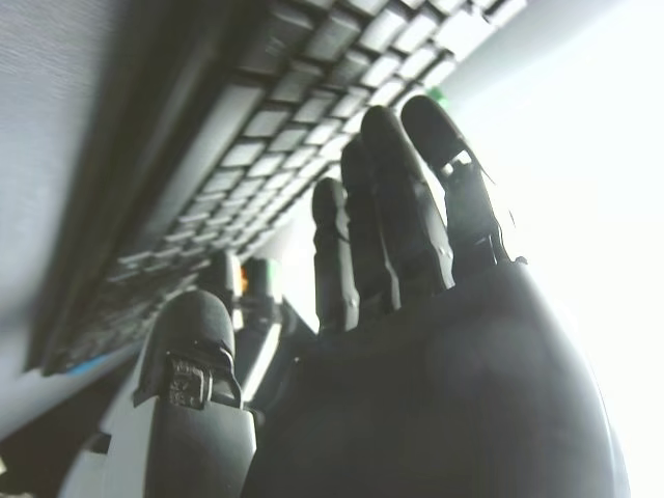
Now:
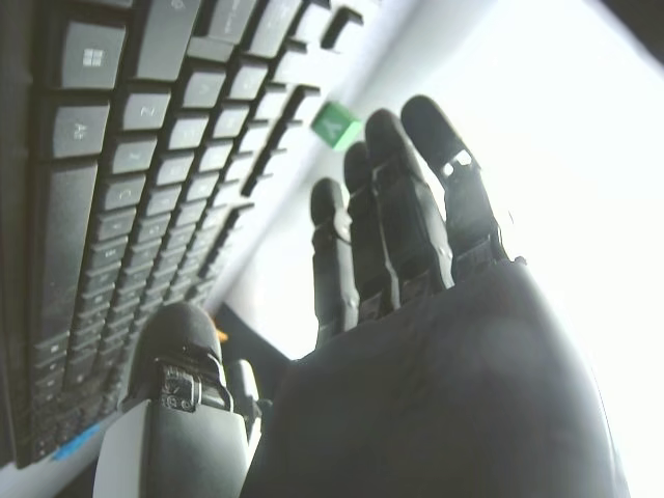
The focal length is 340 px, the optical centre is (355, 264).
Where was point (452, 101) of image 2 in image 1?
[540, 97]
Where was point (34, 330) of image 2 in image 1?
[121, 245]
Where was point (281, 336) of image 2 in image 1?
[302, 298]
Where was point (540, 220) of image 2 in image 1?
[594, 237]
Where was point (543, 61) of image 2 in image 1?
[644, 76]
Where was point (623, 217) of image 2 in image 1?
out of view
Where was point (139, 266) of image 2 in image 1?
[229, 202]
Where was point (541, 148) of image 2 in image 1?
[617, 165]
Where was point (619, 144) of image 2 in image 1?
out of view
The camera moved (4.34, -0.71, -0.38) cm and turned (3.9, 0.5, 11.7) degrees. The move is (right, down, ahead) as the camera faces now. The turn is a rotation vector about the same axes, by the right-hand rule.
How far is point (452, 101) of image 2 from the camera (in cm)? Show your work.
Match in image 1: (540, 97)
Lens distortion: small
With the camera's turn undone = (540, 97) rotated by (-3.9, -0.5, -11.7) degrees = (496, 93)
Parallax in x = 496 - 452 = 44 px
Pixels from centre = 496 - 355 = 141 px
Depth = (focal length · move right - pixels from centre · move ahead) / parallax = (340 · 4.34 - 141 · (-0.38)) / 44 = (1475.6 - (-53.58)) / 44 = 1529.18 / 44 = 34.8 cm
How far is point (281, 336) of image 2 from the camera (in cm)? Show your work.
Match in image 1: (302, 298)
Lens distortion: small
With the camera's turn undone = (302, 298) rotated by (-3.9, -0.5, -11.7) degrees = (309, 332)
Parallax in x = 309 - 281 = 28 px
Pixels from centre = 309 - 355 = -46 px
Depth = (focal length · move right - pixels from centre · move ahead) / parallax = (340 · 4.34 - (-46) · (-0.38)) / 28 = (1475.6 - 17.48) / 28 = 1458.12 / 28 = 52.1 cm
